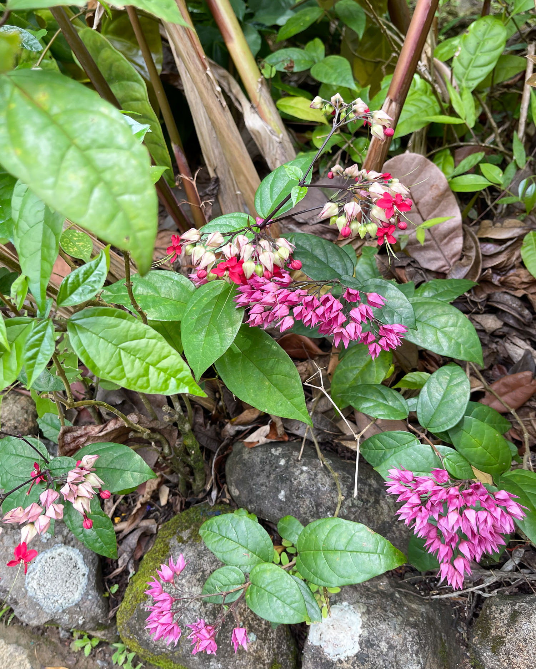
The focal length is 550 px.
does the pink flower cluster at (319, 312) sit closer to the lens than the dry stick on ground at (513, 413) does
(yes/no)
yes
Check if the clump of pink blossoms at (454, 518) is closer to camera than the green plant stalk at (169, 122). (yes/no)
yes
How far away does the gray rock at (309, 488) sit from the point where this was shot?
0.589 metres
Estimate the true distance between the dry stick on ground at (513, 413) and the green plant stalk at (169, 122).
0.510 metres
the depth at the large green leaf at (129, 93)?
0.606 metres
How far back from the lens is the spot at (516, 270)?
0.676 metres
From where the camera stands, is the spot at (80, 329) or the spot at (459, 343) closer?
the spot at (80, 329)
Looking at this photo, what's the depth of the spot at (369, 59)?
0.775 metres
